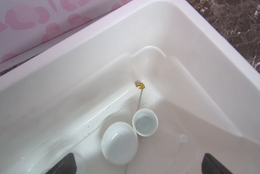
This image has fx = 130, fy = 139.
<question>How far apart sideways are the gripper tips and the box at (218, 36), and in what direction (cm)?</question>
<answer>From here, 8.0 cm right.</answer>
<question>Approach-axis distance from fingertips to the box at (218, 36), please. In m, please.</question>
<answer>That'd be 0.073 m.</answer>
